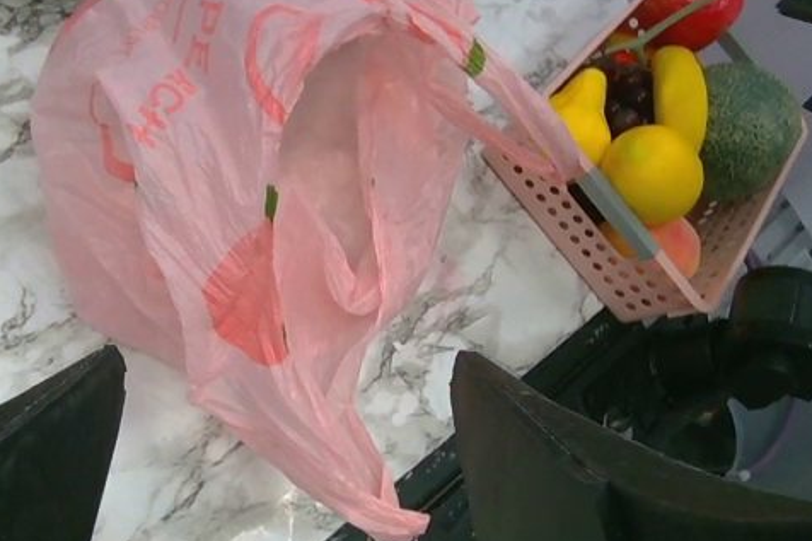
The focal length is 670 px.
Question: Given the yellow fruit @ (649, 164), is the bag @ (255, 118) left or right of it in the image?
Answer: left

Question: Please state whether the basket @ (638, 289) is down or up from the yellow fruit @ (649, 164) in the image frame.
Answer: down

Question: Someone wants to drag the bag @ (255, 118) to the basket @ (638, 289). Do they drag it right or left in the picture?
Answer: right

